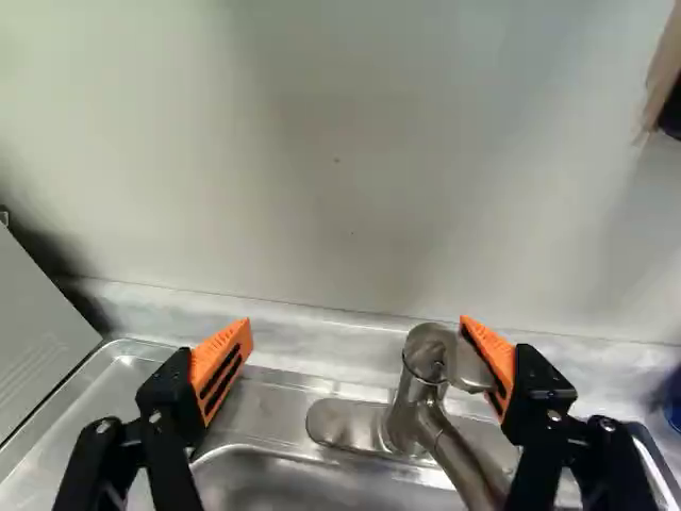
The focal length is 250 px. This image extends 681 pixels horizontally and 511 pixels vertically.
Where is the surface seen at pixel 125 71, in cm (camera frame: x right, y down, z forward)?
(-20.0, -17.2, 21.7)

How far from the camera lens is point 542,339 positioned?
0.325m

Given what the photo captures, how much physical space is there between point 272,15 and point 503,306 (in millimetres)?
363

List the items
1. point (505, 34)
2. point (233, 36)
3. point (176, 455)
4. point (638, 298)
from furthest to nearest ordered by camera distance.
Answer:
point (638, 298), point (233, 36), point (505, 34), point (176, 455)

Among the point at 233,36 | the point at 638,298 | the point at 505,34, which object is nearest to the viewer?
the point at 505,34

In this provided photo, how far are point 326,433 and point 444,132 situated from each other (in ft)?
1.186

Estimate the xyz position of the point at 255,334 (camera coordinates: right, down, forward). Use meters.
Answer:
(-0.144, 0.104, 0.385)

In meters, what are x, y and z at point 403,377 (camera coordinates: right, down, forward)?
(0.051, 0.105, 0.241)

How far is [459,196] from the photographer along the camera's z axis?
9.46 inches

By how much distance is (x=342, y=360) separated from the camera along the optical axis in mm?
387

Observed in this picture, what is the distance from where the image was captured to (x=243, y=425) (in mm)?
335

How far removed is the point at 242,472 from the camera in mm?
313

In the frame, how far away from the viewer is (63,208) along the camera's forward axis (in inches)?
12.88

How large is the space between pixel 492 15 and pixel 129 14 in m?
0.273

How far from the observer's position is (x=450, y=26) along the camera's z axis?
17.0cm

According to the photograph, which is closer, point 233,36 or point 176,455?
point 176,455

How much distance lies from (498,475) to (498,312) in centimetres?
20.9

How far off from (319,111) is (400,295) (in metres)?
0.224

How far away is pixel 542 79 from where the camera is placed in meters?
0.179

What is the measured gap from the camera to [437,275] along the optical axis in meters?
0.300

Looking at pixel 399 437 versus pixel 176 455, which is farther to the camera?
pixel 399 437

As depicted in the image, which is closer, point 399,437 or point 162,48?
point 162,48

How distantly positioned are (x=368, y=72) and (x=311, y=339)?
1.051 ft
